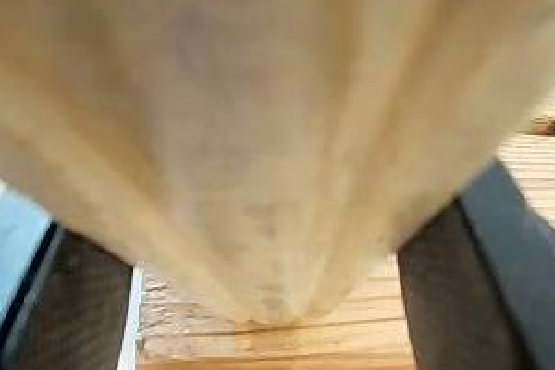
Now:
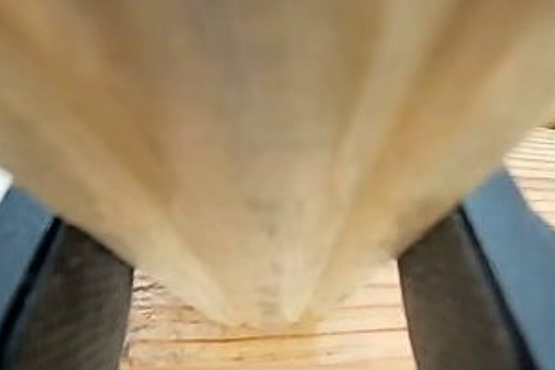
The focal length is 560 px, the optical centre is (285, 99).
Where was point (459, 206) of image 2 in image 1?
on the gripper
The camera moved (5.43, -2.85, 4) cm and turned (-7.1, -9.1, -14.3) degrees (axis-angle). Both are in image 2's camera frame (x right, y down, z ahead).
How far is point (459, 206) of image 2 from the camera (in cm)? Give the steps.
Same point in image 1: it moves with the camera, so can't triangulate
Depth ≈ 7.0 cm
